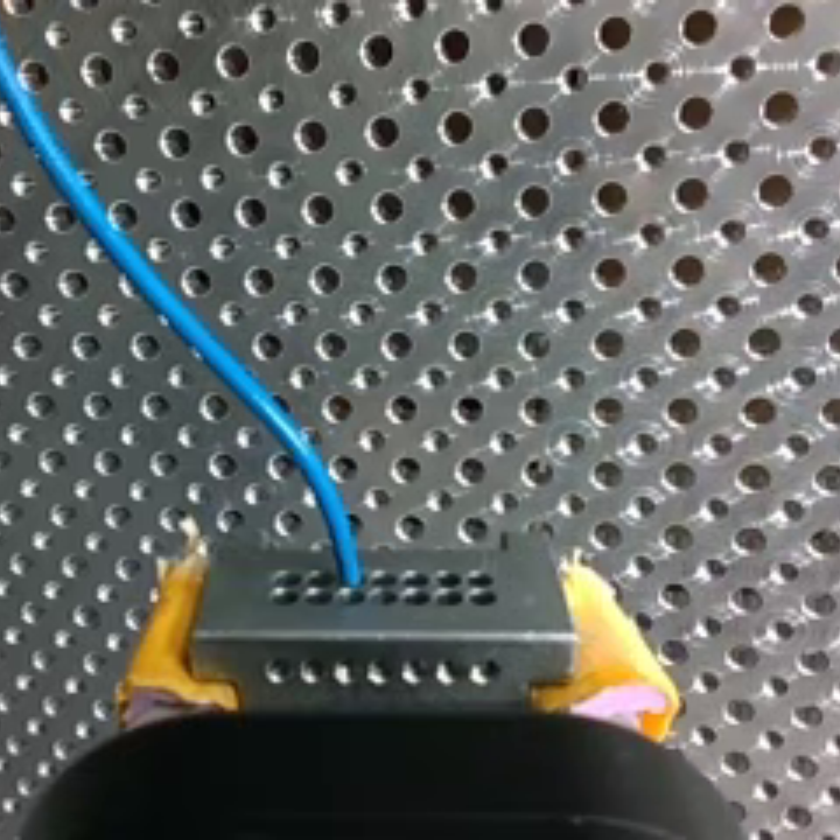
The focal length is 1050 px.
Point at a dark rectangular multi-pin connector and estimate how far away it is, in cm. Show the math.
Position in the image: (449, 635)
Opposite edges: (193, 630), (568, 621)
Size in the image = √((568 - 193)² + (630 - 621)²) = 375 px
Actual size ≈ 4.0 cm
Distance from the camera = focal length · actual size / size in the image = 1050 · 4.0 / 375 = 11.2 cm
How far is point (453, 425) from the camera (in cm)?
31.3
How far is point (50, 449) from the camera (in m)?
0.350
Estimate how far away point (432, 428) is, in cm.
31.5
